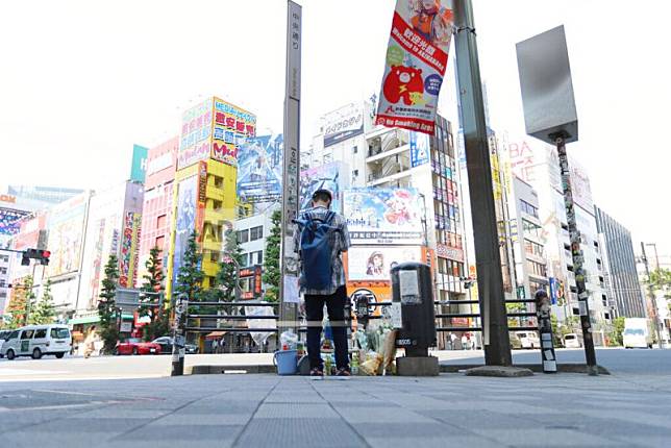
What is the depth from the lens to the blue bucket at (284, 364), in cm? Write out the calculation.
Edge pixels: (285, 350), (285, 375)
Real size across the view ≈ 28.1 cm
Size in pixels = 375 - 350 = 25 px
Focal length ≈ 480 px
Distance = focal length * real size / size in pixels = 480 * 28.1 / 25 = 539.5 cm
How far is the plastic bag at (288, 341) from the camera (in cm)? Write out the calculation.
Edge pixels: (288, 329), (288, 350)
Real size across the view ≈ 24.1 cm
Size in pixels = 350 - 329 = 21 px
Distance = focal length * real size / size in pixels = 480 * 24.1 / 21 = 550.9 cm
